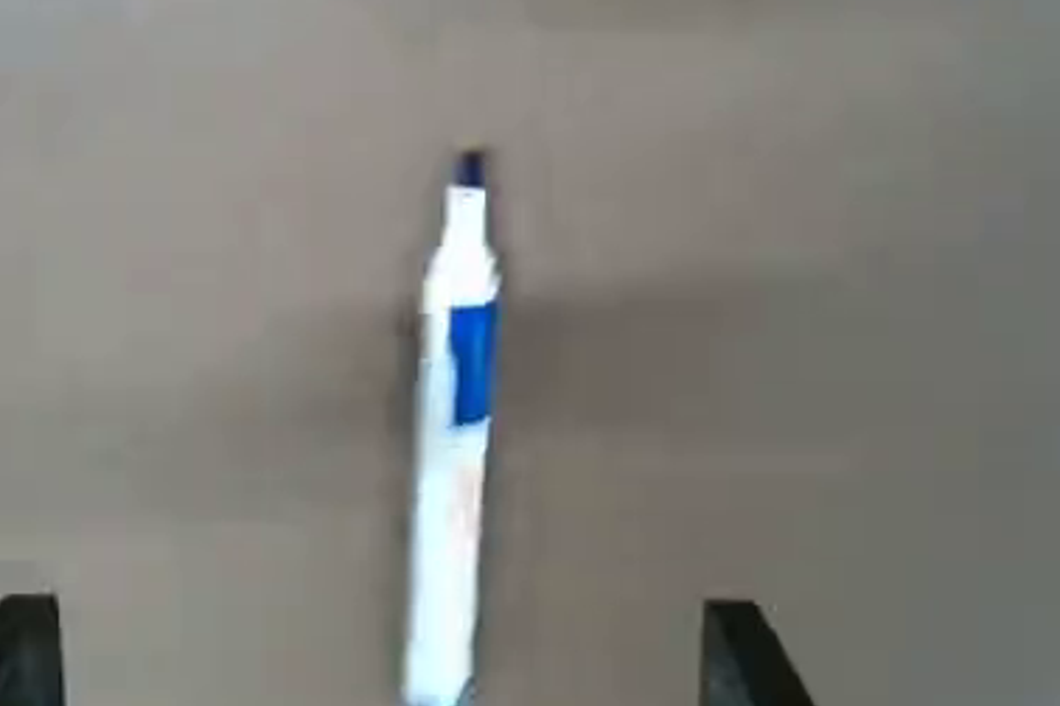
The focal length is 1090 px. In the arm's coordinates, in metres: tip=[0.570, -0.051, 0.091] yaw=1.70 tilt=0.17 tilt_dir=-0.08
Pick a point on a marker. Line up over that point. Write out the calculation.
Marker: at (450, 444)
Where the gripper would land: (426, 383)
Offset right in the image: about 0.004 m
Offset up in the image: about -0.015 m
Image right, in the arm's axes = (cos(yaw), sin(yaw)) = (cos(1.70), sin(1.70)) = (-0.129, 0.992)
Image up, in the arm's axes = (-sin(yaw), cos(yaw)) = (-0.992, -0.129)
Move = offset right * image right + offset up * image up = 0.004 * (-0.129, 0.992) + (-0.015) * (-0.992, -0.129) = (0.014, 0.006) m
Goal = tip + move = (0.570, -0.051) + (0.014, 0.006) = (0.584, -0.045) m
Distance to move = sqrt(0.014^2 + 0.006^2) = 0.015 m
Lined up before the move (within 0.02 m)? 0.015 < 0.02, so yes
